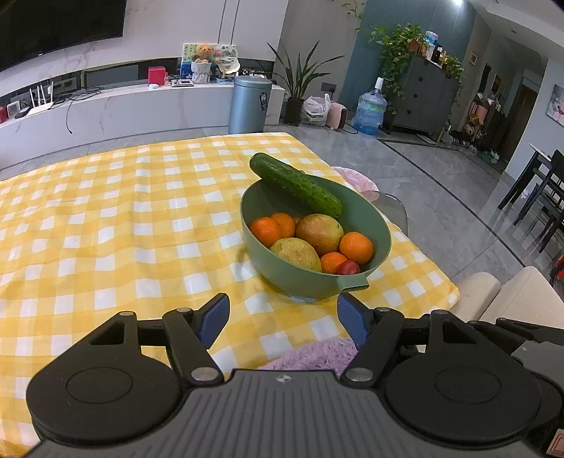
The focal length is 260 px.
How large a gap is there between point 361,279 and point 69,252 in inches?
15.28

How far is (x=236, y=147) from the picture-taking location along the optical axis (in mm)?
606

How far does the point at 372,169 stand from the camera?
170.7 centimetres

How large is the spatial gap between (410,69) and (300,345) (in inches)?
110.72

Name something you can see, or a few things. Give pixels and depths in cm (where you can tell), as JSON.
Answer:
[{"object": "green bowl", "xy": [366, 218], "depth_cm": 37.1}, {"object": "cream chair", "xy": [508, 299]}, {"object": "dark green cucumber", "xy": [294, 183], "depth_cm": 34.2}, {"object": "grey bin", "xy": [248, 104], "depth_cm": 151.5}, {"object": "yellow checked cloth", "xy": [123, 218], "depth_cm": 35.8}, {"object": "small red fruit", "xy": [348, 268]}]

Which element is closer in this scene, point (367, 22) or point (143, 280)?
point (143, 280)

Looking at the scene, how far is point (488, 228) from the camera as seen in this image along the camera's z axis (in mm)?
1520

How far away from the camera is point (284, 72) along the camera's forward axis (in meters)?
1.88

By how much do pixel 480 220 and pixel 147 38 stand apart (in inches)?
107.98

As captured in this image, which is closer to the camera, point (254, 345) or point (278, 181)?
point (254, 345)

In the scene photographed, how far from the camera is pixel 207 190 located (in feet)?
1.49

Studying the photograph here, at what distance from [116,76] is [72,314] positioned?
1905 millimetres

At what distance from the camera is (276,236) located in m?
0.33

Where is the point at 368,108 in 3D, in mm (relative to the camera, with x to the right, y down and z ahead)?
(783, -1162, 2151)

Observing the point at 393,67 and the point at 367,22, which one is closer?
the point at 367,22

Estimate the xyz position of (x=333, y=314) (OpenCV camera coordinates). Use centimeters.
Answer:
(6.1, 9.8, 30.9)

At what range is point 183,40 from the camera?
1376 mm

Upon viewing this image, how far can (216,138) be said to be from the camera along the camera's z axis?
2.057ft
